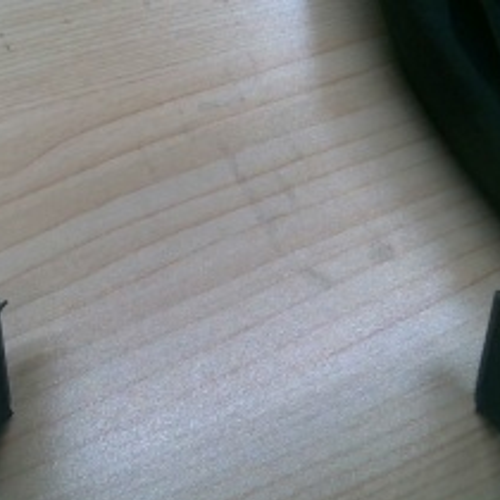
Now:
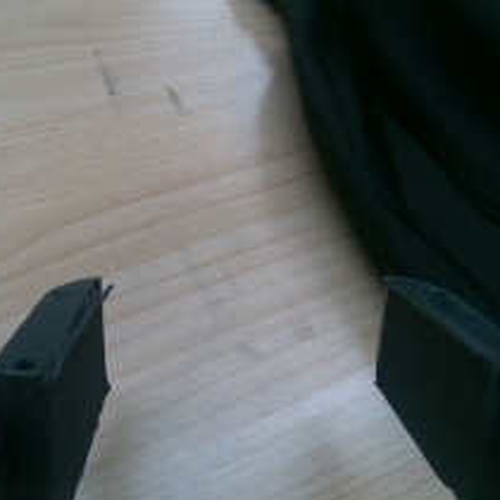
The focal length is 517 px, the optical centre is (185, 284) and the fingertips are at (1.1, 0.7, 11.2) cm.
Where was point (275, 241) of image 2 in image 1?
[340, 145]
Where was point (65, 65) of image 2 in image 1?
out of view
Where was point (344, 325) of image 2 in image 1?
[430, 242]
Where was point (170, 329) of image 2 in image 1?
[219, 251]
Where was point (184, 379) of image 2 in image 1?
[239, 310]
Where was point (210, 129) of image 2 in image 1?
[253, 17]
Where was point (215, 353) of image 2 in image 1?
[275, 278]
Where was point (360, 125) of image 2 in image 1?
[441, 2]
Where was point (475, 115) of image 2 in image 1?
out of view
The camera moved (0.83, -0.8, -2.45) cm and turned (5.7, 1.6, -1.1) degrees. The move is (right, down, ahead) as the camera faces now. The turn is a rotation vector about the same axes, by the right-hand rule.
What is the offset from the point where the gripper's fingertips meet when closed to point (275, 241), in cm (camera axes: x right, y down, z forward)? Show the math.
In image 1: (340, 145)
Lens distortion: small
With the camera's turn undone = (340, 145) rotated by (-5.7, -1.6, 1.1) degrees = (323, 203)
Parallax in x = 323 - 275 = 48 px
Pixels from centre = 323 - 185 = 138 px
Depth = (focal length * move right - pixels from centre * move ahead) / parallax = (517 * 0.83 - 138 * (-2.45)) / 48 = (429.11 - (-338.1)) / 48 = 767.21 / 48 = 16.0 cm
Right of the camera = (x - centre x) * depth / focal length = (275 - 185) * 16.0 / 517 = 2.8 cm
Down from the camera = (y - centre y) * depth / focal length = (241 - 284) * 16.0 / 517 = -1.3 cm
From the fingertips = (right, down, depth) - fingertips = (2.8, -1.3, 16.0) - (1.1, 0.7, 11.2) = (1.7, -2.0, 4.8) cm
Between the fingers? no
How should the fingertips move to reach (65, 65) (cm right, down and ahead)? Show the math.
In image 1: out of view, so can't triangulate
Depth by eye: about 19.9 cm
Right of the camera = (x - centre x) * depth / focal length = (65 - 185) * 19.9 / 517 = -4.6 cm
Down from the camera = (y - centre y) * depth / focal length = (65 - 284) * 19.9 / 517 = -8.4 cm
From the fingertips = (right, down, depth) - fingertips = (-4.6, -8.4, 19.9) - (1.1, 0.7, 11.2) = (-5.7, -9.1, 8.7) cm
Between the fingers? no
